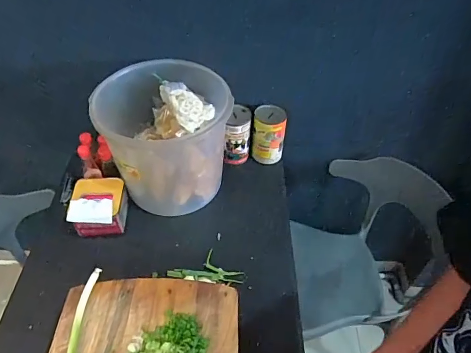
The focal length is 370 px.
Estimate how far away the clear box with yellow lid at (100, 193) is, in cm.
84.9
